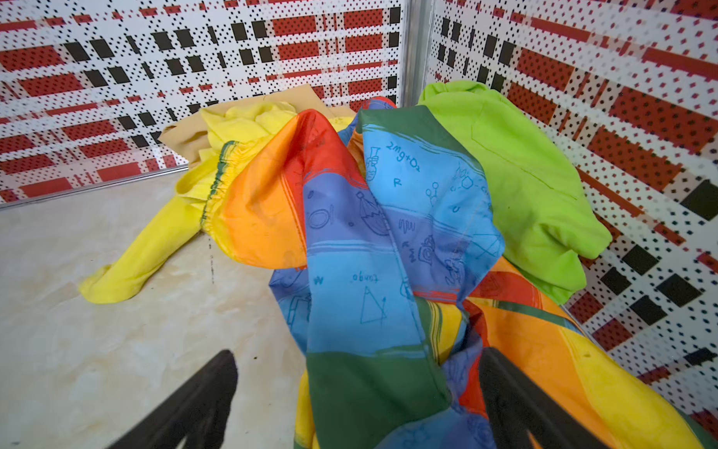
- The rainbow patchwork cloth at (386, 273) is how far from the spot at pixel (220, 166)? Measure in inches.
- around 7.4 inches
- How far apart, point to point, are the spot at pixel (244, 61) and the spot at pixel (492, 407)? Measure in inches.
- around 20.3 inches
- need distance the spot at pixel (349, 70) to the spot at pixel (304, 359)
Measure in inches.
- around 17.7 inches
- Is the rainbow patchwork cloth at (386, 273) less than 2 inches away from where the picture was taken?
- nope
